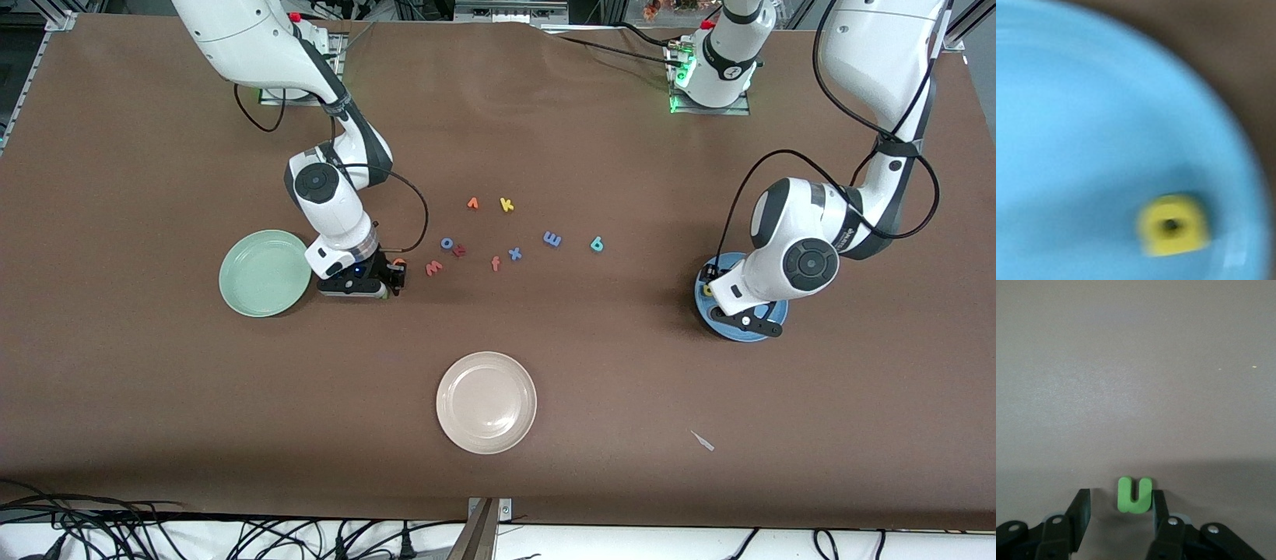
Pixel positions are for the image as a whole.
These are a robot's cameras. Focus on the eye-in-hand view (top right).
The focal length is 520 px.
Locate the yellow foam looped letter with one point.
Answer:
(1174, 226)

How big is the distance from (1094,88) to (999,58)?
0.039 m

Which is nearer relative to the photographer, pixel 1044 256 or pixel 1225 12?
pixel 1225 12

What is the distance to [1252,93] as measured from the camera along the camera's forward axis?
20.7cm

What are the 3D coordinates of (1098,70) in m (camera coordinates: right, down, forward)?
(-0.014, -0.027, 0.200)

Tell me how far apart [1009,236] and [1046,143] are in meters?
0.048

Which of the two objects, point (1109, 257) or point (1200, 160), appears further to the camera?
point (1109, 257)

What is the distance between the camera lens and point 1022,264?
9.46 inches

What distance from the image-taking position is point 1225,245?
0.702 feet

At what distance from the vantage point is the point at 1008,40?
0.198 meters

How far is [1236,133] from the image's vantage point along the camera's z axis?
8.40 inches

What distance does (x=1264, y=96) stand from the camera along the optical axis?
207mm

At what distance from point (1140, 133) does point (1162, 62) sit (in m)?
0.039

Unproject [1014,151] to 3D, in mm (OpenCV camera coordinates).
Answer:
(-50, 5, 221)

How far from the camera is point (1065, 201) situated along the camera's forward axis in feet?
0.746

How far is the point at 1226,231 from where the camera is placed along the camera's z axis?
212 millimetres

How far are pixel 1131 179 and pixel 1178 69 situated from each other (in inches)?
2.28

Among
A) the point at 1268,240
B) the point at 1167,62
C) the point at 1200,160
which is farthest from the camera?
the point at 1268,240
